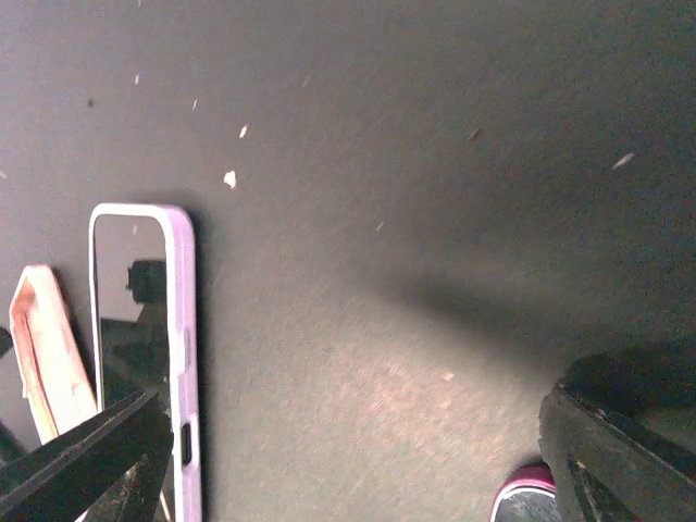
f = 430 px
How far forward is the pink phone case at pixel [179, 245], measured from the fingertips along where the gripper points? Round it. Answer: Roughly 8 centimetres.
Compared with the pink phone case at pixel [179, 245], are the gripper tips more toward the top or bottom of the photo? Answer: The gripper tips are closer to the bottom edge than the pink phone case at pixel [179, 245].
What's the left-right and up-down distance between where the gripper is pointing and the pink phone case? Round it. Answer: Left by 7 centimetres / up by 1 centimetre.
